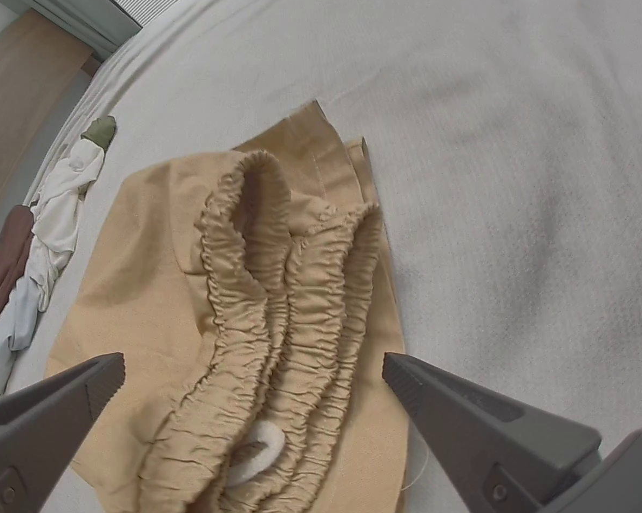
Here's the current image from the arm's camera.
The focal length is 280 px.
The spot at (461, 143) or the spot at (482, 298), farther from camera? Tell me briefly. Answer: The spot at (461, 143).
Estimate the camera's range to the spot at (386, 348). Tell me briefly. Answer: 120 millimeters or so.
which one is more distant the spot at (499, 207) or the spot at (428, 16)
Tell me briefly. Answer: The spot at (428, 16).
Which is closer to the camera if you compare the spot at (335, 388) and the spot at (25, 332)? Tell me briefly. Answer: The spot at (335, 388) is closest.
